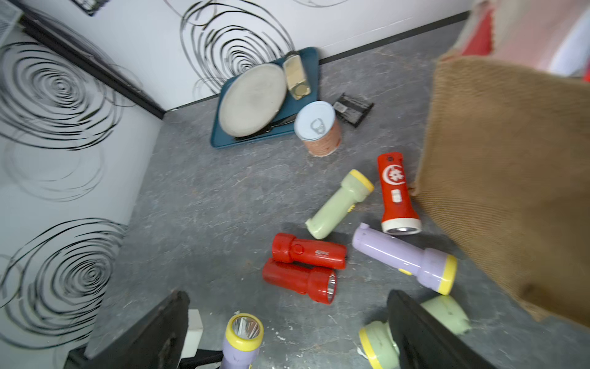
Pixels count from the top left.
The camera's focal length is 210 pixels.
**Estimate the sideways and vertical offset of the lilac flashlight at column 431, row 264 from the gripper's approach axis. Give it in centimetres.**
right: 16.9 cm; down: 10.3 cm

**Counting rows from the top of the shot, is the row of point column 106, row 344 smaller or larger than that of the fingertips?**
larger

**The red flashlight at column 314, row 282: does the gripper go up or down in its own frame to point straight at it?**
down

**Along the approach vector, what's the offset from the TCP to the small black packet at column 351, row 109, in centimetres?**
about 35.3 cm

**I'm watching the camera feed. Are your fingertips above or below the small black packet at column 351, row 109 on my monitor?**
below

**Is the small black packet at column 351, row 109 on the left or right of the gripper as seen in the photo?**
right

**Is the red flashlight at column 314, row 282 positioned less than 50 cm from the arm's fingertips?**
yep

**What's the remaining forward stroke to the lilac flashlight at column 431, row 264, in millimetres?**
about 120 mm

